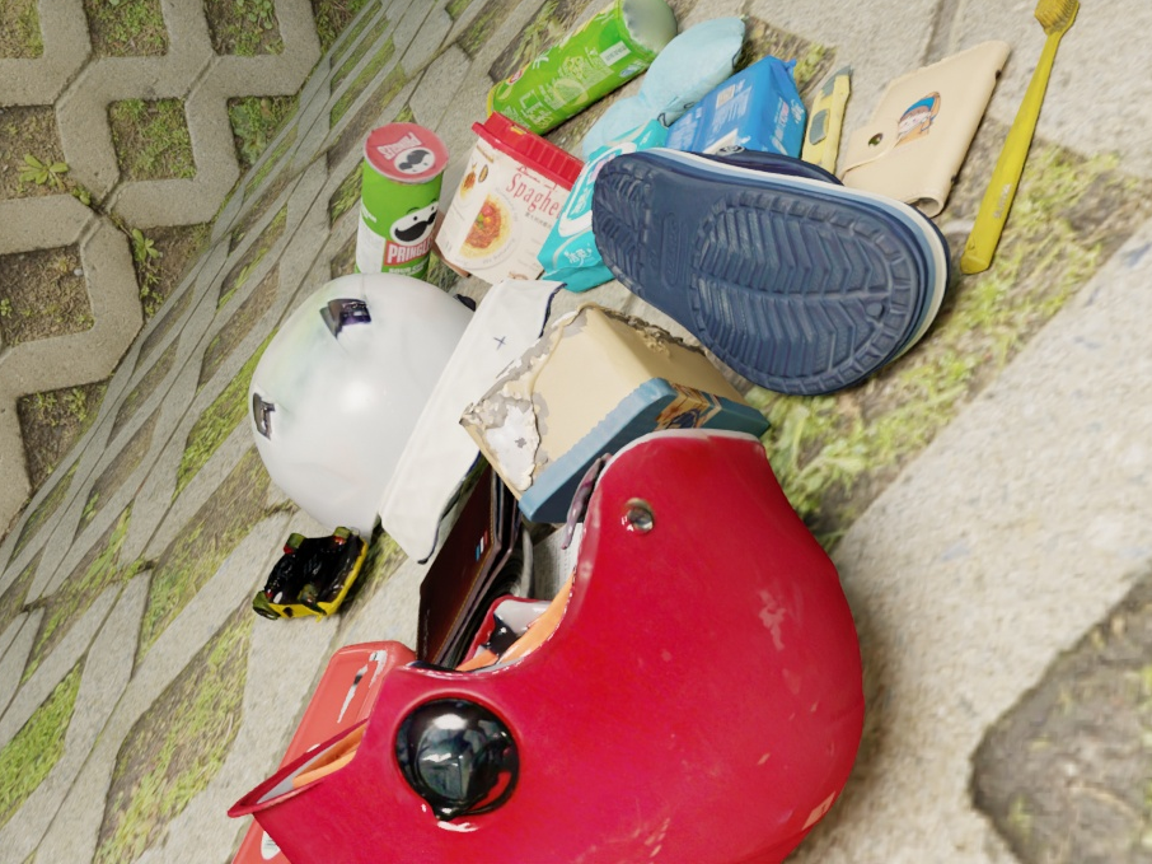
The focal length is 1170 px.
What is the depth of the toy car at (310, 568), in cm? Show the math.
Opposite edges: (253, 609), (367, 543)
True span ≈ 10.4 cm
Span in the image = sqrt((367 - 253)^2 + (609 - 543)^2) = 132 px
Distance from the camera = focal length * true span / span in the image = 1170 * 10.4 / 132 = 92.2 cm
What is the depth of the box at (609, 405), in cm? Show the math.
Opposite edges: (506, 485), (703, 350)
True span ≈ 11.6 cm
Span in the image = sqrt((703 - 506)^2 + (485 - 350)^2) = 239 px
Distance from the camera = focal length * true span / span in the image = 1170 * 11.6 / 239 = 56.8 cm
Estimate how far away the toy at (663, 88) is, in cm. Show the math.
Opposite edges: (581, 154), (744, 23)
True span ≈ 17.0 cm
Span in the image = sqrt((744 - 581)^2 + (154 - 23)^2) = 209 px
Distance from the camera = focal length * true span / span in the image = 1170 * 17.0 / 209 = 95.2 cm
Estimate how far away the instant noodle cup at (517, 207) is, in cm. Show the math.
Opposite edges: (522, 126), (464, 275)
True span ≈ 13.6 cm
Span in the image = sqrt((522 - 464)^2 + (275 - 126)^2) = 160 px
Distance from the camera = focal length * true span / span in the image = 1170 * 13.6 / 160 = 99.5 cm
